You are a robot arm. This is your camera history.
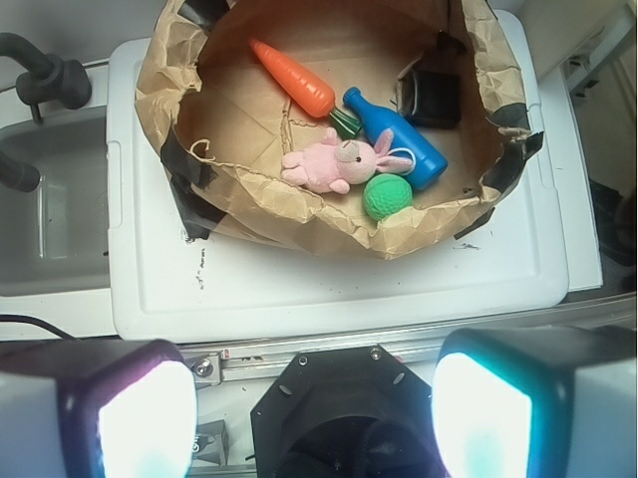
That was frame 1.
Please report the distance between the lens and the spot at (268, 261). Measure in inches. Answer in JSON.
{"answer_in": 11.1}
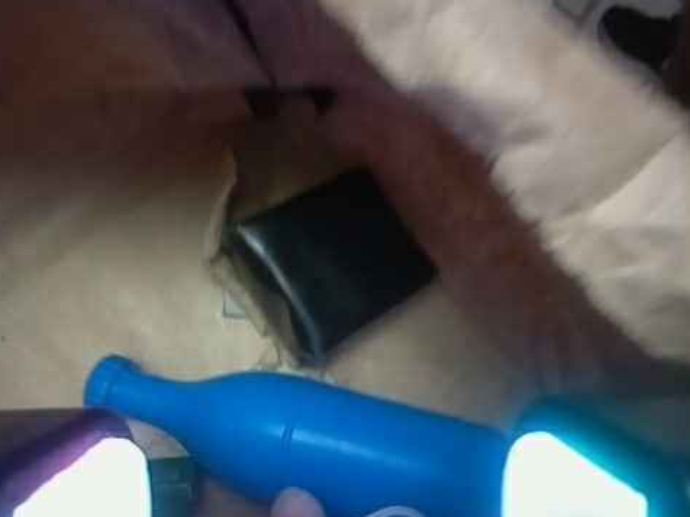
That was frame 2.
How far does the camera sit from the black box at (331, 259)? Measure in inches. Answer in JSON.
{"answer_in": 5.1}
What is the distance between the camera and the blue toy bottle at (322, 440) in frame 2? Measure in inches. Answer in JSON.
{"answer_in": 4.4}
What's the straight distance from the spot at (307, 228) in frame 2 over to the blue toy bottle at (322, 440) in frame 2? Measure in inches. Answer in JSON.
{"answer_in": 2.2}
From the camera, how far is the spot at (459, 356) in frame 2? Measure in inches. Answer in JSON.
{"answer_in": 5.9}
